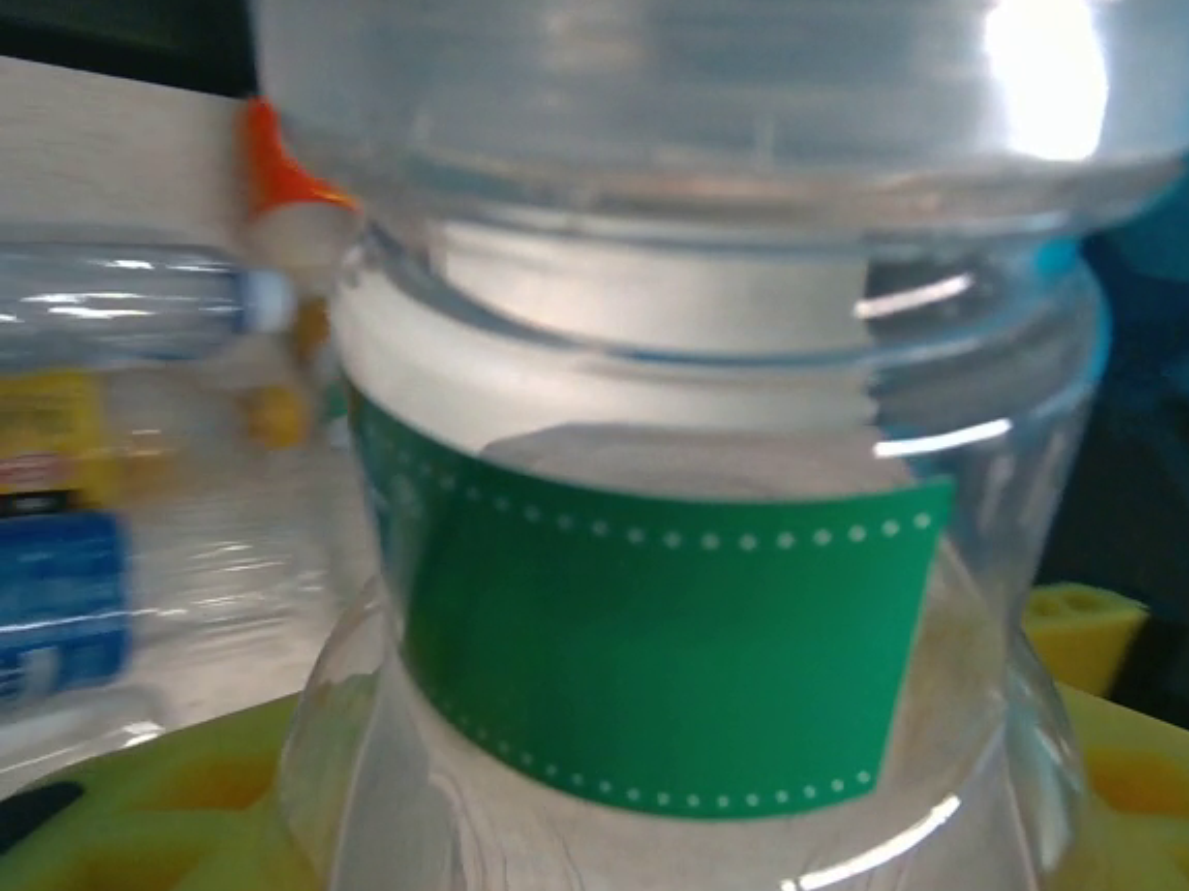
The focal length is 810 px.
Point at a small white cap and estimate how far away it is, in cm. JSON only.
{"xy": [269, 294], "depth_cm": 39.4}
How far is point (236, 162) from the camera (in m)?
0.47
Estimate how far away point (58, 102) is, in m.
0.42
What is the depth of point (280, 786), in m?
0.06
